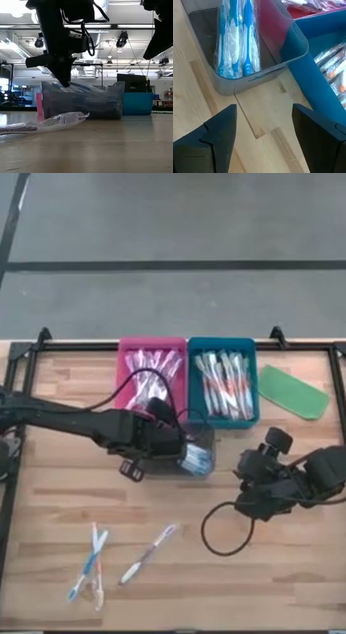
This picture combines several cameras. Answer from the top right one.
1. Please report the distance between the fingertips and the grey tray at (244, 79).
~81 mm
